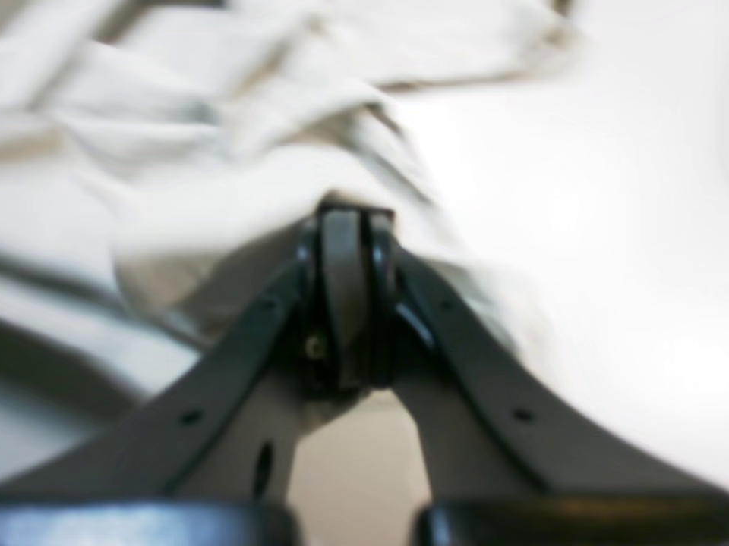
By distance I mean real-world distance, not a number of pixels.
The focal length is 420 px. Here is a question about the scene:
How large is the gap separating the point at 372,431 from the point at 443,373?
6.12 inches

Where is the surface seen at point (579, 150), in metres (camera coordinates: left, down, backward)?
(-0.124, -0.071, -0.241)

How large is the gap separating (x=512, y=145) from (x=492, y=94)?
0.036 meters

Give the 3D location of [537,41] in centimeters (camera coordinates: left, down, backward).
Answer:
(-10.7, -14.4, -25.9)

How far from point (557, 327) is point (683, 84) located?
167mm

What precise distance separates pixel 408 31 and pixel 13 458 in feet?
1.096

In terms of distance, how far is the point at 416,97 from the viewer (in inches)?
10.03

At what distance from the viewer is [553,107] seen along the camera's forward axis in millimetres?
248

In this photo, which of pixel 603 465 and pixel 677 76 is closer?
pixel 603 465

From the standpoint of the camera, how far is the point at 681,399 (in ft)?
0.689

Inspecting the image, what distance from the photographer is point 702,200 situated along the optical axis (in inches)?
9.05

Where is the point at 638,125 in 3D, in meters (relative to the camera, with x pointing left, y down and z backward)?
(-0.159, -0.086, -0.242)

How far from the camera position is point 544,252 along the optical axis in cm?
22.9

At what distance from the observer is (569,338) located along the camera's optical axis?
219 millimetres

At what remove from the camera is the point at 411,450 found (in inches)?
8.27

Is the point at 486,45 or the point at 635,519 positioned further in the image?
the point at 486,45

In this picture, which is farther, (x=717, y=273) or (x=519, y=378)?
(x=717, y=273)

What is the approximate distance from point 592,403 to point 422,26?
0.244 m

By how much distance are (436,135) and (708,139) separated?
0.507 feet

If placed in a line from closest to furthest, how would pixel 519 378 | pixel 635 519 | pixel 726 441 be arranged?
1. pixel 635 519
2. pixel 519 378
3. pixel 726 441

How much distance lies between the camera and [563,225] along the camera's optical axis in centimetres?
23.2

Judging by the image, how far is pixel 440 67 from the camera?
0.259m

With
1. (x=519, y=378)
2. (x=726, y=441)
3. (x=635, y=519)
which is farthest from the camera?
(x=726, y=441)
